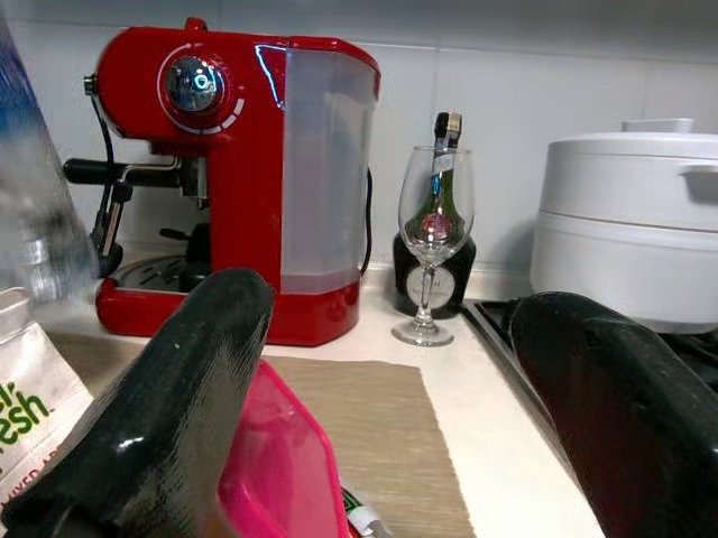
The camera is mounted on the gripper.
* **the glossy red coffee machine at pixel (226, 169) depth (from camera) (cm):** 40.1
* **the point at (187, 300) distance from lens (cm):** 7.8
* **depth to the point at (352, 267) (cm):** 46.3
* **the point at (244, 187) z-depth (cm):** 40.2
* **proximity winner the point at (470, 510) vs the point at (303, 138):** point at (470, 510)
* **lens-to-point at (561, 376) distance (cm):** 8.2
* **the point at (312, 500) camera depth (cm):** 15.4
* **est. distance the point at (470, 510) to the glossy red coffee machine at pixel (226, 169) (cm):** 32.2
